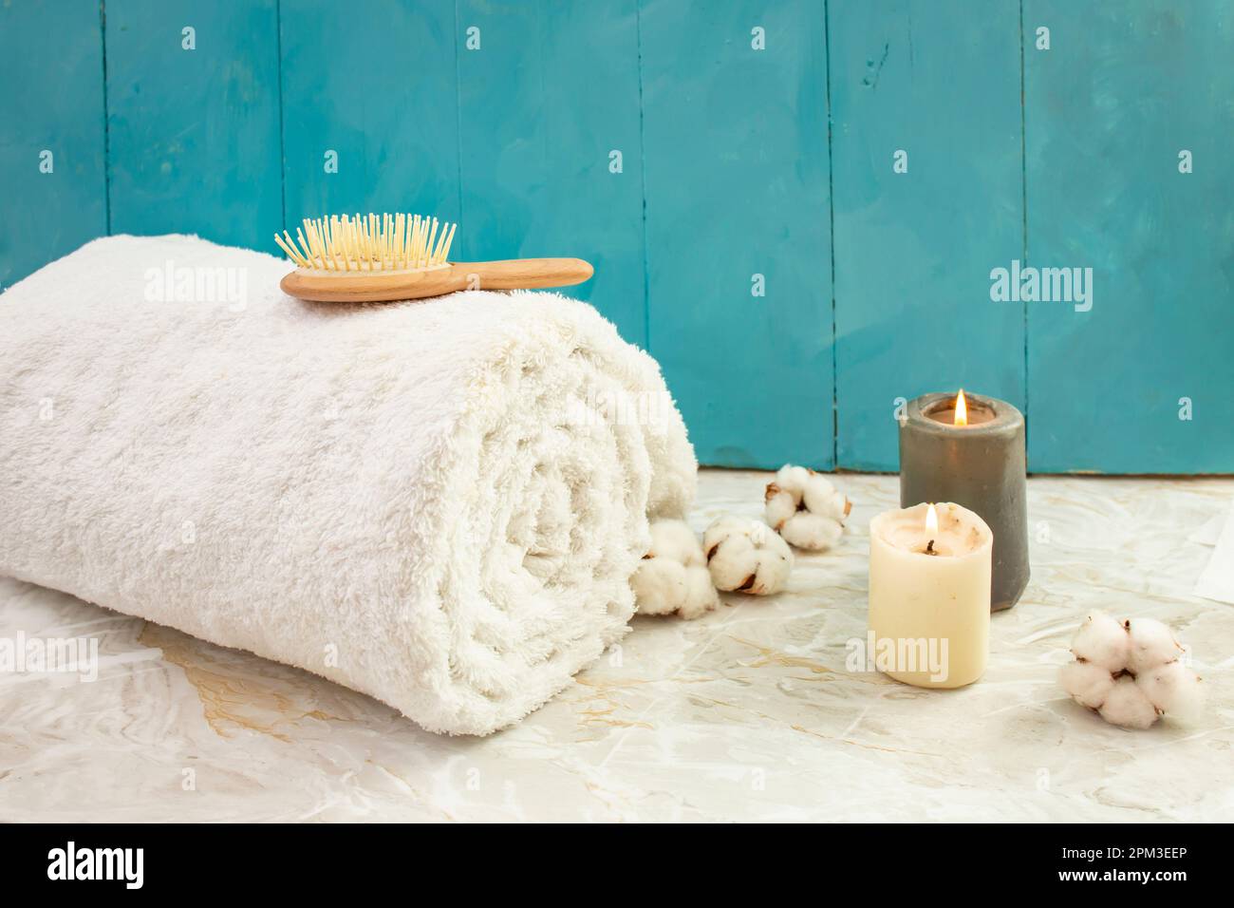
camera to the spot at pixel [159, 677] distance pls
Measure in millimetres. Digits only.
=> 1199
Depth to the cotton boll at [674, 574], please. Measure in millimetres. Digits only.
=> 1252
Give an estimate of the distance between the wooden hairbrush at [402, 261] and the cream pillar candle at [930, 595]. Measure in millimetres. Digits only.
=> 384
